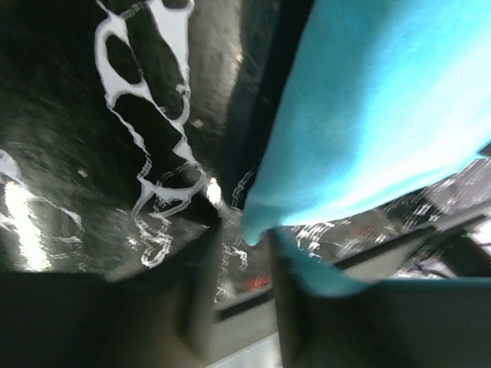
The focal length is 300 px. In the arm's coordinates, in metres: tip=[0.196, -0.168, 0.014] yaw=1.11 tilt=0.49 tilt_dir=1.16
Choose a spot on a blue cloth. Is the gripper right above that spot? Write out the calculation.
Blue cloth: at (384, 113)
Where the gripper would land: (236, 214)
Error right in the picture ≈ 0.040 m
Error up in the picture ≈ 0.068 m
Picture right, in the arm's axes = (cos(yaw), sin(yaw)) = (cos(1.11), sin(1.11)) = (0.445, 0.896)
Picture up, in the arm's axes = (-sin(yaw), cos(yaw)) = (-0.896, 0.445)
Move = error right × picture right + error up × picture up = 0.040 × (0.445, 0.896) + 0.068 × (-0.896, 0.445) = (-0.043, 0.066) m
New position = tip + move = (0.196, -0.168) + (-0.043, 0.066) = (0.153, -0.102) m
Length of the move = √((-0.043)² + 0.066²) = 0.079 m
Lined up (within 0.02 m)? 0.079 ≥ 0.02, so no
